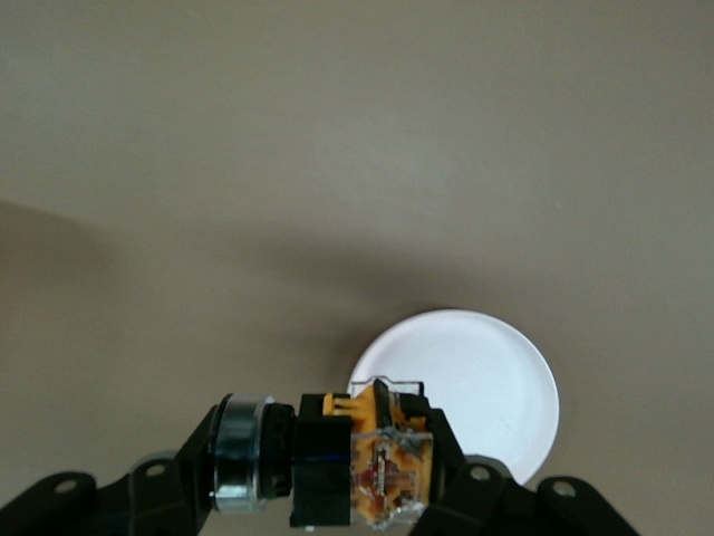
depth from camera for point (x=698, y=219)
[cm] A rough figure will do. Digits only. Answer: 36
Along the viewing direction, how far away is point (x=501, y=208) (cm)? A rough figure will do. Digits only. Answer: 37
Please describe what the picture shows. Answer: Black gripper fingers are positioned around a component with a metallic ring and a clear and orange housing, above a plain surface on which a round white plate rests.
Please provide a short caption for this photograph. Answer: Gripper with an electrical component near a white plate
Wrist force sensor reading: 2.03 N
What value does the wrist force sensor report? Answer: 2.03 N
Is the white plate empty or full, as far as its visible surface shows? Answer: Empty
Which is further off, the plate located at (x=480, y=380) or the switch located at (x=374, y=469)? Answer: plate
